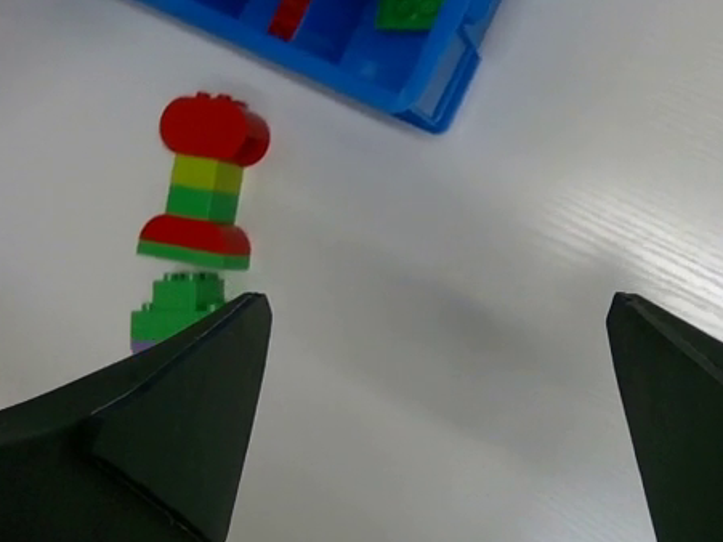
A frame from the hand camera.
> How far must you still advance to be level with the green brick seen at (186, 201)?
187 mm in the pointing direction.
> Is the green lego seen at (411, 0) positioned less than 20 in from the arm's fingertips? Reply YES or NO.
YES.
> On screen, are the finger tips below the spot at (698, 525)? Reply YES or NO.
NO.
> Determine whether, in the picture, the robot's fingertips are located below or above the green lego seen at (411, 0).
In the picture, the robot's fingertips are below the green lego seen at (411, 0).
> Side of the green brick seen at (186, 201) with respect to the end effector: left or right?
Should be left.
